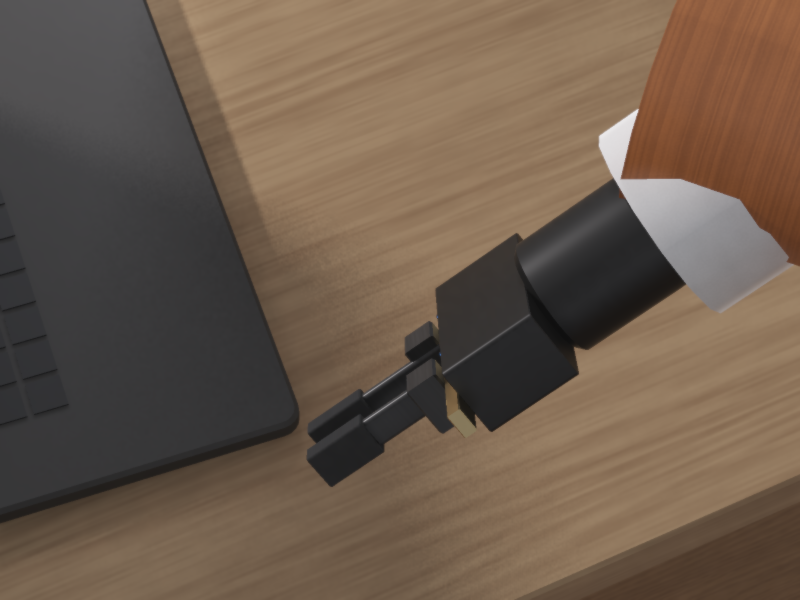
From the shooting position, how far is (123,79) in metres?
1.111

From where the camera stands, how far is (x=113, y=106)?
110.2cm

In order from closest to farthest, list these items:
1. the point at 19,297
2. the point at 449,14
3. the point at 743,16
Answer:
the point at 743,16, the point at 19,297, the point at 449,14

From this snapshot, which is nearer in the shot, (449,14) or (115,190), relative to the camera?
(115,190)

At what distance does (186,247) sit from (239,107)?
0.304 ft

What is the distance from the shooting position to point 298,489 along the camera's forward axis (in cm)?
101.0

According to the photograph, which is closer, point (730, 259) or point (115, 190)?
point (730, 259)

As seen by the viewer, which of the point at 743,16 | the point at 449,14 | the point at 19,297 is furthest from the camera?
the point at 449,14

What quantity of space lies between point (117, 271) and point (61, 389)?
6.7 centimetres

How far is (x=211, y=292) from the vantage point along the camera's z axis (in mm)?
1048

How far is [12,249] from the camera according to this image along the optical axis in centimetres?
105.8

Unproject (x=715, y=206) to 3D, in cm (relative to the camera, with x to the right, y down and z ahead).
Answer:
(11.6, -3.4, 83.7)

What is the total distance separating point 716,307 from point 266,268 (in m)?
0.274

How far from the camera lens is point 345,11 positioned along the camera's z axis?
114.9 cm

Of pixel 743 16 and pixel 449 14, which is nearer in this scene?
pixel 743 16

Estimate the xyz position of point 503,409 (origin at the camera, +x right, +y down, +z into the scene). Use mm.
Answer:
(40, 42, 871)

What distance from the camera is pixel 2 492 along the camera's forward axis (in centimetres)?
99.4

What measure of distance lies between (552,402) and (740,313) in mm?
101

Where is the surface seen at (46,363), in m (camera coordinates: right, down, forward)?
(-0.160, 0.029, 1.027)

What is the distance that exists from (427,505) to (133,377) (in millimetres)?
145

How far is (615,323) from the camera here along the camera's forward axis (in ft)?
2.882

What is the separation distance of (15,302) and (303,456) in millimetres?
152

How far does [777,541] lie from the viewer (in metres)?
1.715
